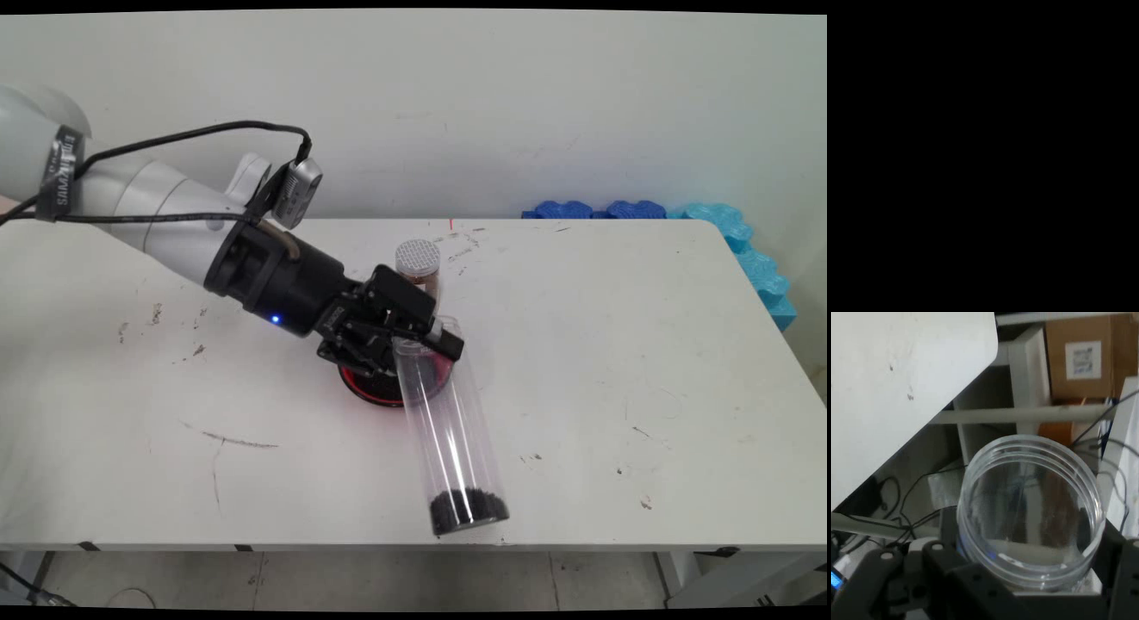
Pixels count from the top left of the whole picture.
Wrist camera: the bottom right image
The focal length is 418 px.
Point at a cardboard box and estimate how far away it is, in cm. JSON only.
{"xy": [1080, 356], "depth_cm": 117.2}
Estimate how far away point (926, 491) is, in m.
1.498
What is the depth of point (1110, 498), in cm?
70.8
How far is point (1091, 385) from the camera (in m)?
1.206
